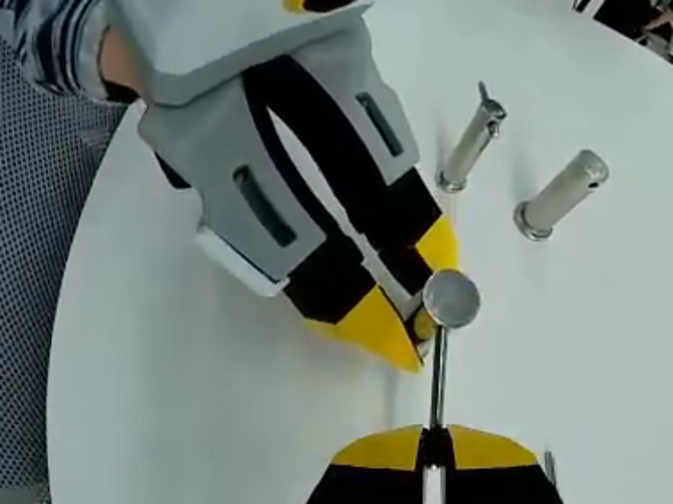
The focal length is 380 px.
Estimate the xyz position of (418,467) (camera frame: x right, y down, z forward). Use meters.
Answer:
(0.018, 0.053, 0.079)

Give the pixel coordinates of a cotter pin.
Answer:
[439,370]

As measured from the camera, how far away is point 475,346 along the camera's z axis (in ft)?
0.564

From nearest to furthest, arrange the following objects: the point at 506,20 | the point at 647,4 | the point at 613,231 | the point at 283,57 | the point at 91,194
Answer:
the point at 283,57 → the point at 91,194 → the point at 613,231 → the point at 506,20 → the point at 647,4

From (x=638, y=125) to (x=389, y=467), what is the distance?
0.394 meters

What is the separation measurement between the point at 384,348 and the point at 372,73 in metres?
0.098

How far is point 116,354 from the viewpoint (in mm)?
157

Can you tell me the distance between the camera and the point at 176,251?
0.593ft

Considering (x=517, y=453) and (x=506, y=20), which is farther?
(x=506, y=20)

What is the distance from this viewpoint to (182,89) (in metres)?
0.080

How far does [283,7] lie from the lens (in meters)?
0.066

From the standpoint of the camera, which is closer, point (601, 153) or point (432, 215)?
point (432, 215)

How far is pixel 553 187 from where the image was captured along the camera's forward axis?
0.173 meters

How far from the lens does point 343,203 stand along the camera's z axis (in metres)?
0.144

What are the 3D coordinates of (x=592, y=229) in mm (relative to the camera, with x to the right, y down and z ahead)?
(169, -16, 210)

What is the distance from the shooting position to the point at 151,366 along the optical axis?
157 mm

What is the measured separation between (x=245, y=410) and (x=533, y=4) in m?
0.513

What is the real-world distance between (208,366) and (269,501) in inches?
2.58
